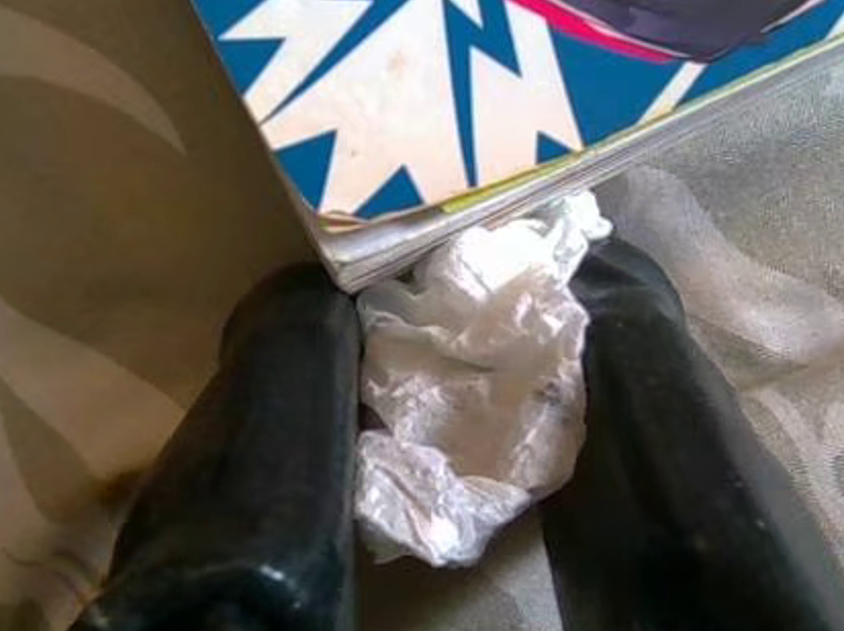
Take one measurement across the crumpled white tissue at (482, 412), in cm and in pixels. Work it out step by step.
Physical size: about 3.1 cm
Endpoints: (479, 559), (486, 230)
Size in the image = sqrt((486 - 479)^2 + (559 - 230)^2) = 329 px
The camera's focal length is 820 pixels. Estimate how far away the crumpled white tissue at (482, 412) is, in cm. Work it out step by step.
Depth = focal length * physical size / size in the image = 820 * 3.1 / 329 = 7.7 cm
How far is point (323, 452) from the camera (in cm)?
6.2
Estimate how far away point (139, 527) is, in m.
0.065
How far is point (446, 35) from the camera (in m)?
0.077
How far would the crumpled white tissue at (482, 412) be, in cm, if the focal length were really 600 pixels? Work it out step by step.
Depth = focal length * physical size / size in the image = 600 * 3.1 / 329 = 5.7 cm
